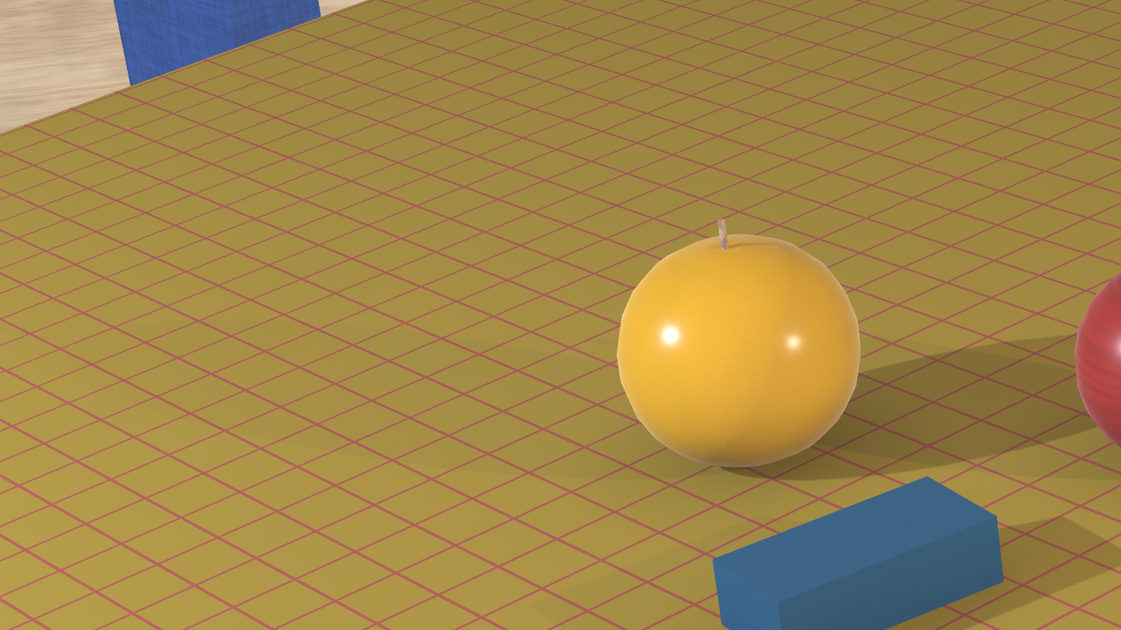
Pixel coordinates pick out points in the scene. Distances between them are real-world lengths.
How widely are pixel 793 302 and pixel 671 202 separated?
0.922 feet

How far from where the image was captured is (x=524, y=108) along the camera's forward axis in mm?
1651

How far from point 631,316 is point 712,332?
0.04 metres

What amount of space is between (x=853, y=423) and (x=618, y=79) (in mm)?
400

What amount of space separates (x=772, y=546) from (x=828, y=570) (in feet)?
0.09

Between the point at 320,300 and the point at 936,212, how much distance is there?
0.814 feet

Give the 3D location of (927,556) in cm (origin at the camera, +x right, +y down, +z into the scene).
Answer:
(11.5, 7.6, 116.1)

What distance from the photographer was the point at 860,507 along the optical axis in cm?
118.9

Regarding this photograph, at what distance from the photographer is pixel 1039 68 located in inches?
63.11

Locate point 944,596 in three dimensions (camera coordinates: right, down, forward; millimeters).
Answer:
(122, 89, 1169)

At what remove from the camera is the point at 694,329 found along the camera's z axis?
124.1cm

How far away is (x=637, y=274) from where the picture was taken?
1456 mm

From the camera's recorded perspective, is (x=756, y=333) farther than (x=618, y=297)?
No

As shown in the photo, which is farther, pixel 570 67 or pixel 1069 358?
pixel 570 67

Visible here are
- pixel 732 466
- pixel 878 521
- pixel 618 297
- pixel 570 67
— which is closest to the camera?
pixel 878 521

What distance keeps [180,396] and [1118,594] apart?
409 millimetres

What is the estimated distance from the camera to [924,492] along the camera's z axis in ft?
3.91

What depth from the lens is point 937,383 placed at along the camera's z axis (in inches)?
52.09

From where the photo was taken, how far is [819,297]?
1252 millimetres

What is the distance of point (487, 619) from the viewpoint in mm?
1206

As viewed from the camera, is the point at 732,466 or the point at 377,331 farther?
the point at 377,331

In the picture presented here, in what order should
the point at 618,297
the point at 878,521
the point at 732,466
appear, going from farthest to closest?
the point at 618,297
the point at 732,466
the point at 878,521

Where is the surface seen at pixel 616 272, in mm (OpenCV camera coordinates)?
(22, -17, 1460)
